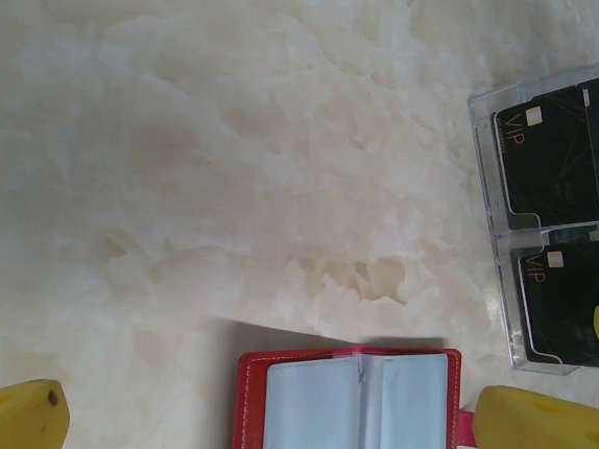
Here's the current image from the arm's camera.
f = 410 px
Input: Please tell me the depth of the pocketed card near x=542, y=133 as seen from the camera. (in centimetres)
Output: It's about 27.0 cm away.
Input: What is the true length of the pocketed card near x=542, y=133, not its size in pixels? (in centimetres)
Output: Probably 8.5 cm.
